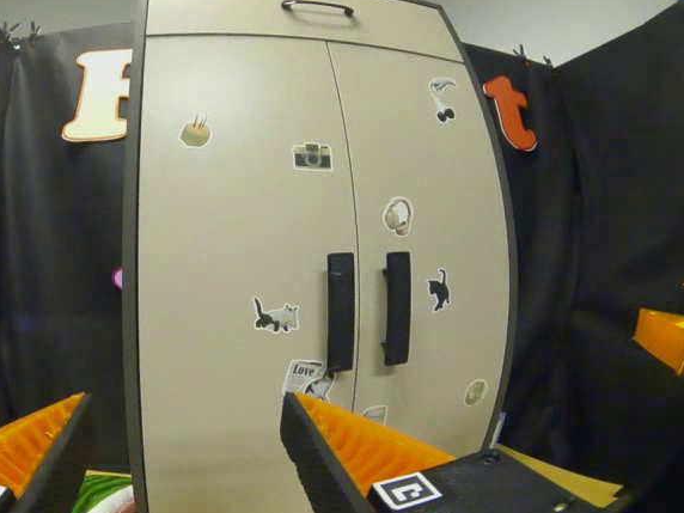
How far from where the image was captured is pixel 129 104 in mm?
344

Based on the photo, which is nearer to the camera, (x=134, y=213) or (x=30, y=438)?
(x=30, y=438)

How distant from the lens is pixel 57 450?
3.05 inches

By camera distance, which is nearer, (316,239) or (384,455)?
(384,455)

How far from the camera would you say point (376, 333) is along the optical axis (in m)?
0.441

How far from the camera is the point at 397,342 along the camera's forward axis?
1.391 ft

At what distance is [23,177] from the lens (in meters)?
0.582

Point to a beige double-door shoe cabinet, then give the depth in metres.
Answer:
(236,189), 0.383 metres

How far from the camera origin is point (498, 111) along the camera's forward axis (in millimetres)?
974

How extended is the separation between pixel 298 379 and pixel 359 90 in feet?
1.319

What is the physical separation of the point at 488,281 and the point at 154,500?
0.529 meters

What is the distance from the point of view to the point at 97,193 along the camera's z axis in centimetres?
64.9

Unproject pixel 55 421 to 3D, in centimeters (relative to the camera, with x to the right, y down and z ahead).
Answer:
(-9.2, 7.1, 9.5)

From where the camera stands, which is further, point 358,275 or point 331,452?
point 358,275

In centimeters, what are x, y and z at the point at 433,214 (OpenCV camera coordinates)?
(12.0, -5.6, 47.9)

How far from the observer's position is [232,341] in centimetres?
37.6

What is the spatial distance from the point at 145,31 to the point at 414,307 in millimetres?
518

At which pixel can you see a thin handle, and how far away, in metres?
(317, 4), 0.456 metres

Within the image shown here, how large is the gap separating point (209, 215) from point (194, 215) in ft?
0.053
